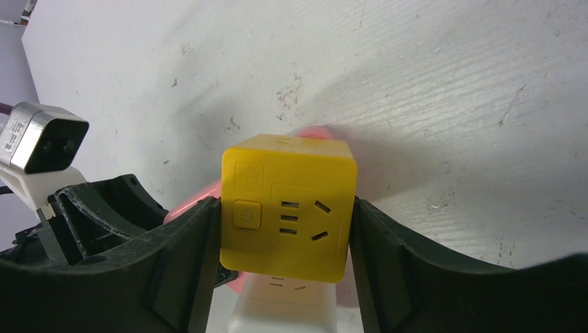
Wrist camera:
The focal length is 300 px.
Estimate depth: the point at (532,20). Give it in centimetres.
14.0 cm

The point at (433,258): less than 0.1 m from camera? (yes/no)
Yes

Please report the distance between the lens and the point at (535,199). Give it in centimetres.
14.9 cm

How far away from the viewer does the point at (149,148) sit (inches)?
14.6 in

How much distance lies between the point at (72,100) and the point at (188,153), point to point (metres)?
0.329 m

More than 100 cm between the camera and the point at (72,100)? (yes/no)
No

